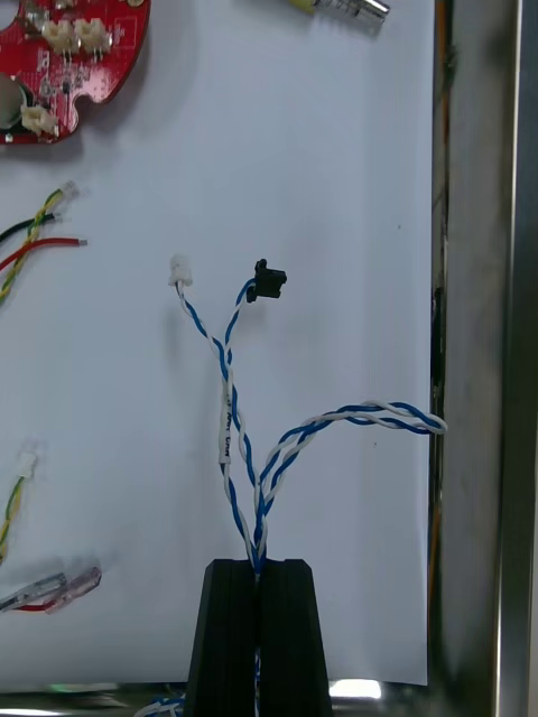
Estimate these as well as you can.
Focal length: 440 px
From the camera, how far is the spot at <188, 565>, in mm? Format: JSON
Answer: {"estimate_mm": 165}
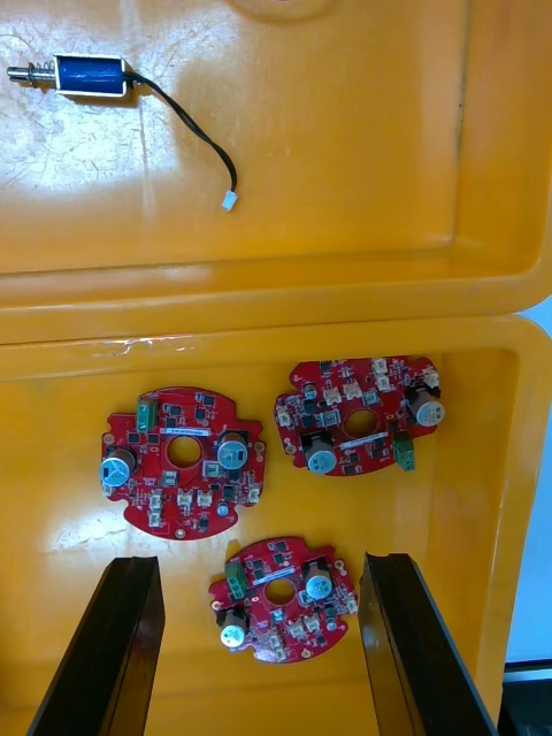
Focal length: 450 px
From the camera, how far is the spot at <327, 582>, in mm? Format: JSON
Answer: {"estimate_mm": 274}
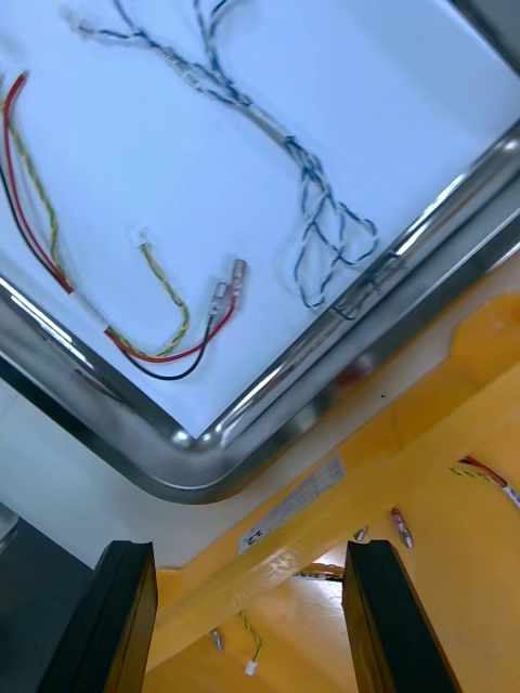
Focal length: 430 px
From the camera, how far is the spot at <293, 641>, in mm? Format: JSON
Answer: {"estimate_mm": 273}
